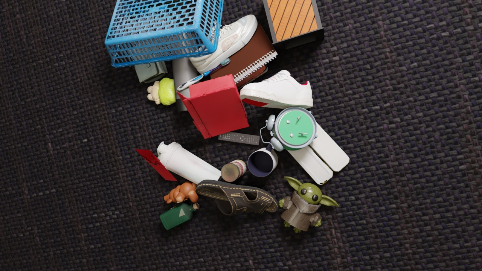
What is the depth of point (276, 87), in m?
0.952
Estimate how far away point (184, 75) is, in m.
1.072
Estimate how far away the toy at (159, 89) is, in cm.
115.8
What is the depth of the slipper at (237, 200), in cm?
105.4
